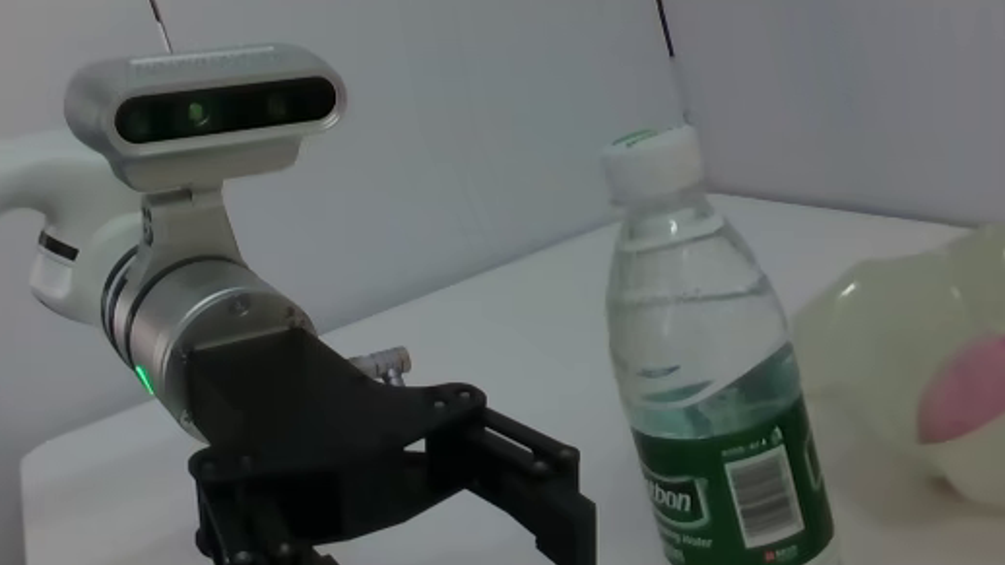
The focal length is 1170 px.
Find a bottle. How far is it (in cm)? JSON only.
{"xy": [720, 439], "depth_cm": 38.3}
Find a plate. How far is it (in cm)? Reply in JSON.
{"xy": [895, 323], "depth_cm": 53.8}
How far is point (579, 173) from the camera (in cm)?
99.1
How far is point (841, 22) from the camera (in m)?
0.803
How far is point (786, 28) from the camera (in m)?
0.856
